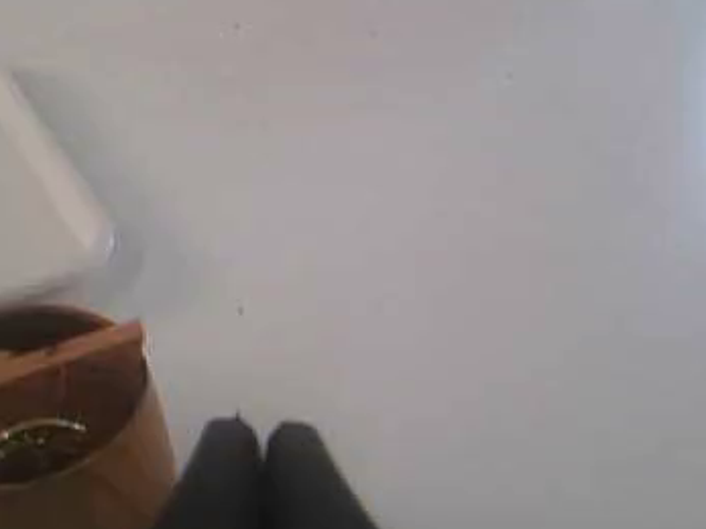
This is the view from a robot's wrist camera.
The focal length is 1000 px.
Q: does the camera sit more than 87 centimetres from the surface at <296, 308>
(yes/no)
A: No.
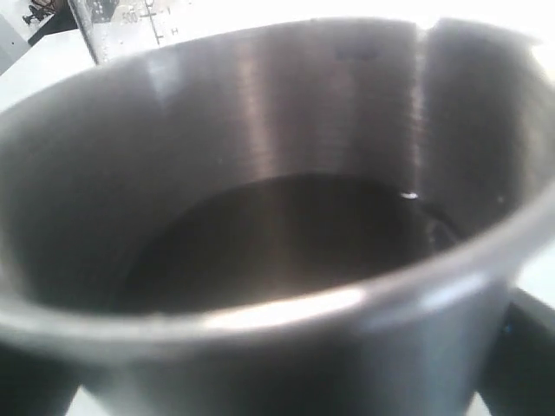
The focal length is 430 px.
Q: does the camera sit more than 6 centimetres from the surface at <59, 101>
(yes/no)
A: Yes.
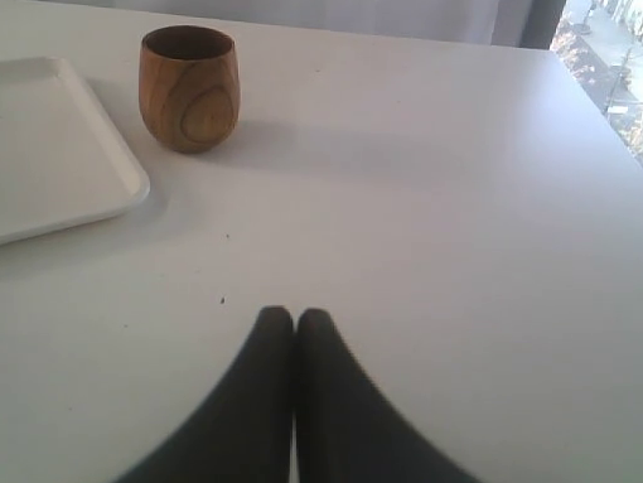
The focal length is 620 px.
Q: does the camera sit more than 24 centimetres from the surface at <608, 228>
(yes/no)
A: Yes.
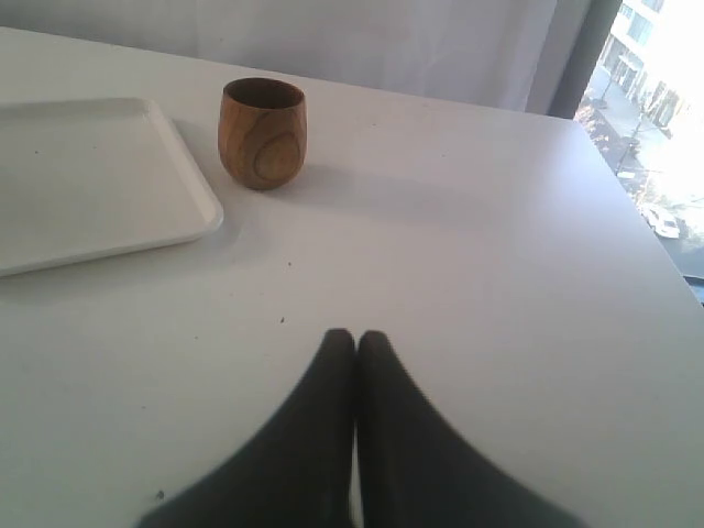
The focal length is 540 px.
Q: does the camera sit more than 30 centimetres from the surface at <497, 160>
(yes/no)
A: Yes.
